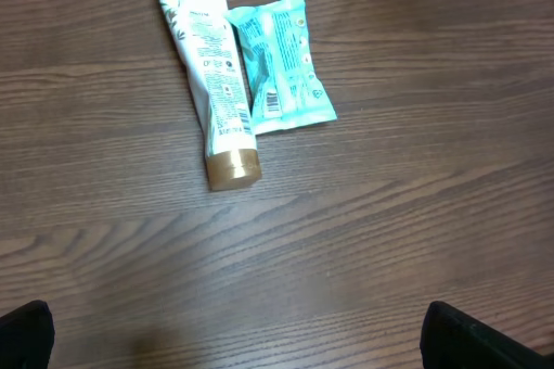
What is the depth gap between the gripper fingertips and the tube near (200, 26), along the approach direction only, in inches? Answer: ~11.6 inches
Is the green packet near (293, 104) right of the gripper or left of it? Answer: right
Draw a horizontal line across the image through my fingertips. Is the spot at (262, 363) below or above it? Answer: below
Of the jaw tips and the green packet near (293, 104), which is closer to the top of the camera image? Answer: the green packet near (293, 104)
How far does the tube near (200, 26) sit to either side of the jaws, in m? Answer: left by 0.029 meters
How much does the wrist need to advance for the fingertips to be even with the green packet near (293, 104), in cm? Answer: ~27.5 centimeters
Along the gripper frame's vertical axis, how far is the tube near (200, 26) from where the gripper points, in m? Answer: up by 0.070 meters
